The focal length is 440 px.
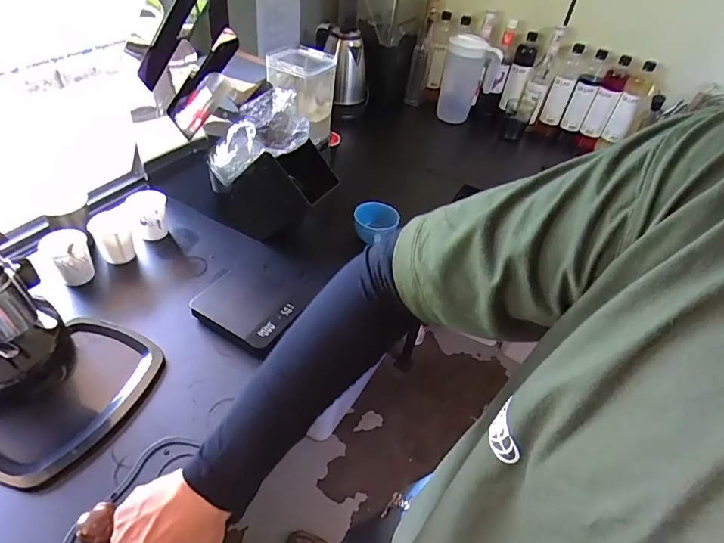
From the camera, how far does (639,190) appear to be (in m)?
0.222

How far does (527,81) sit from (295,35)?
2.443ft

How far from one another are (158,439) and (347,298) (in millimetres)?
406

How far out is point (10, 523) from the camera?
1.676ft

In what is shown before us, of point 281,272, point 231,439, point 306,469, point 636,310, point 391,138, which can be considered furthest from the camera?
point 306,469

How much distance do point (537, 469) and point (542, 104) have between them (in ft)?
4.696

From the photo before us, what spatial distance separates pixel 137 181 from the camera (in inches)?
38.46

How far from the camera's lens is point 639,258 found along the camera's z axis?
8.67 inches

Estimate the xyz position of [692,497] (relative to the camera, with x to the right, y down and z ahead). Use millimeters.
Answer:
(125, 86, 167)

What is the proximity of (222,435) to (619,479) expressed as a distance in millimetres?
293

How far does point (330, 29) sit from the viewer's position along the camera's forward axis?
1219 millimetres

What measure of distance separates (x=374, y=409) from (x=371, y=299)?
1.431m

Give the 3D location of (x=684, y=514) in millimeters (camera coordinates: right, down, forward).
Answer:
(124, 93, 169)

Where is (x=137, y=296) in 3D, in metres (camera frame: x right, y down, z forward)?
(-0.412, 0.045, 0.804)

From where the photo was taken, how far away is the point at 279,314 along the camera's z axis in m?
0.751

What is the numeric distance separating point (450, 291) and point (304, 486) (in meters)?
1.381

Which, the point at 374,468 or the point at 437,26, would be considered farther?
the point at 374,468

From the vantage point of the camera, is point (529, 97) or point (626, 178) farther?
point (529, 97)

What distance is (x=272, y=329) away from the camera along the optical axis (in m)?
0.719

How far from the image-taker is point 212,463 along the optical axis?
36.5 cm

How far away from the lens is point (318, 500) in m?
1.451

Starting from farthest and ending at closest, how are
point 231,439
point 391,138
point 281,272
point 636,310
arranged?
point 391,138 → point 281,272 → point 231,439 → point 636,310

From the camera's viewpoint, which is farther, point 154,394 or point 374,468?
point 374,468
